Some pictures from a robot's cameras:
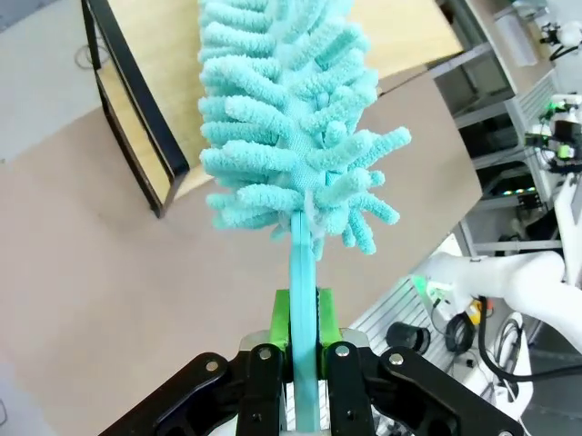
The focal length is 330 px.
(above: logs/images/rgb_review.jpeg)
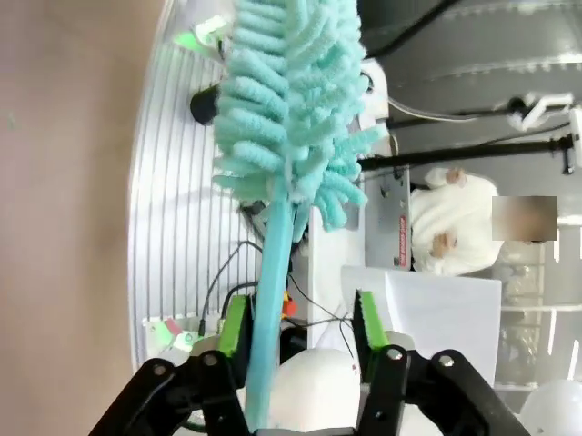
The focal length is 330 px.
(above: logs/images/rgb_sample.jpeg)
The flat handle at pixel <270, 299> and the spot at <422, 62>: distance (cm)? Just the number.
296.8

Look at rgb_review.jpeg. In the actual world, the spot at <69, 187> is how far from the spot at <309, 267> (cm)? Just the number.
49.8

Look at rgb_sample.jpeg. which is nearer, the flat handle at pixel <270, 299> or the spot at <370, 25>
flat handle at pixel <270, 299>

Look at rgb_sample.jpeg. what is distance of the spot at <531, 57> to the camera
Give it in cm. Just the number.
182.9

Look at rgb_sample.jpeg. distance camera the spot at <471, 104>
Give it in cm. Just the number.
217.0

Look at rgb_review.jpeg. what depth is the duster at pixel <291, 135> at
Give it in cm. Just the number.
12.0

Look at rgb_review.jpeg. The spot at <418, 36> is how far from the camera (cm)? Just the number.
32.2

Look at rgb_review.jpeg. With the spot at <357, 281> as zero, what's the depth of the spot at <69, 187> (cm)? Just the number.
-22.0

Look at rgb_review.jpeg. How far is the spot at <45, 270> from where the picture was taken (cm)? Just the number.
42.3

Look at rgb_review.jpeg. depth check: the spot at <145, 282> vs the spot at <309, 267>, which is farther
spot at <145, 282>

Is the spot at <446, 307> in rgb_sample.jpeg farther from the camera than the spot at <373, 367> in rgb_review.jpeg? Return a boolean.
true

